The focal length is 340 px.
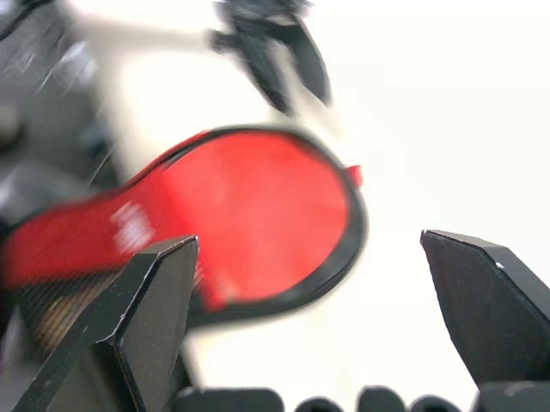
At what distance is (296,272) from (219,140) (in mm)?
135

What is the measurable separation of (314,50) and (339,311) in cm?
24.5

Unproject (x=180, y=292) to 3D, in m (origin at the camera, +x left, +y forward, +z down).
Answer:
(0.023, 0.086, 0.022)

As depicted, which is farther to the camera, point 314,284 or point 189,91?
point 189,91

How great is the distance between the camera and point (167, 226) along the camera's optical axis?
0.258m

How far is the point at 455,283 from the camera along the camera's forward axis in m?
0.086

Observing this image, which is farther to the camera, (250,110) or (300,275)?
(250,110)

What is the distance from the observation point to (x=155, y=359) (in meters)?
0.068

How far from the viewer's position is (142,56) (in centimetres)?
35.7

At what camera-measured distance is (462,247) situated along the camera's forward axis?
0.082 m

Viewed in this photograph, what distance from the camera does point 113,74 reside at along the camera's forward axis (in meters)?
0.344

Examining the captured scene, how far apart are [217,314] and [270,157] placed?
14.4 cm

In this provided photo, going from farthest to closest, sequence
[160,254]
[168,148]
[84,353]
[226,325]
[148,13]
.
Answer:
[148,13], [168,148], [226,325], [160,254], [84,353]

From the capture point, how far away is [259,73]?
1.071ft

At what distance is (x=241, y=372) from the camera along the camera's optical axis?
22.7 centimetres

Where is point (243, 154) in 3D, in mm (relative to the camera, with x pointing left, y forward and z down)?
(25, 306, -47)

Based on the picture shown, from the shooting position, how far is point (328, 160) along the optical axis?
32.5cm

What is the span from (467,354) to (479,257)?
2.4 cm

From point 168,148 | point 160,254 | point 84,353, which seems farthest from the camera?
point 168,148

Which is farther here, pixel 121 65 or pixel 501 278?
pixel 121 65

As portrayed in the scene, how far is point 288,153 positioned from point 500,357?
26.2cm

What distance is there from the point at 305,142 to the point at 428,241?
0.784 ft

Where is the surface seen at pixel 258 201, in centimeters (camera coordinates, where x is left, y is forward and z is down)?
(1.1, 28.8, -0.4)
